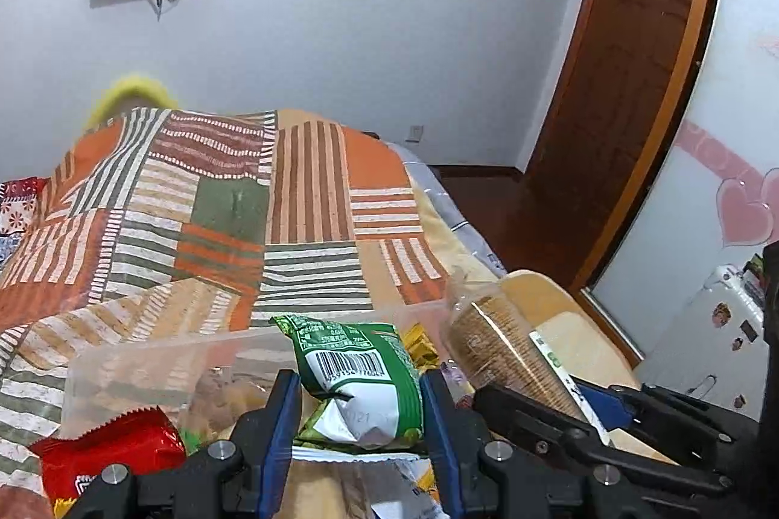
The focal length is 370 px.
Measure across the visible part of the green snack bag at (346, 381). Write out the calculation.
Real span ≈ 3.7 cm
Edge pixels: (302, 384), (417, 377)
Span in pixels = √((417 - 302)² + (384 - 377)²) = 115 px
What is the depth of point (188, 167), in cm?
47.7
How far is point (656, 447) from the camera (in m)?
0.11
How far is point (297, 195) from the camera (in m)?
0.55
